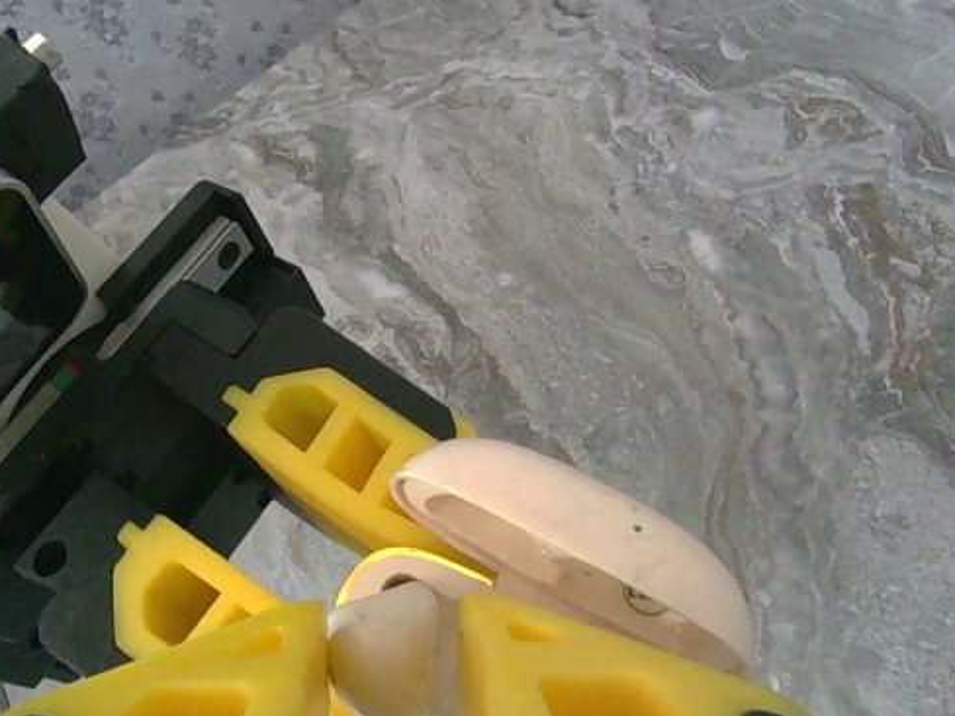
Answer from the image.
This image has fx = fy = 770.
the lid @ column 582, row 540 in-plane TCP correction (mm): right 24 and up 7
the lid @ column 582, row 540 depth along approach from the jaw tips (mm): 9
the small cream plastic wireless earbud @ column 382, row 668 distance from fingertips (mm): 5
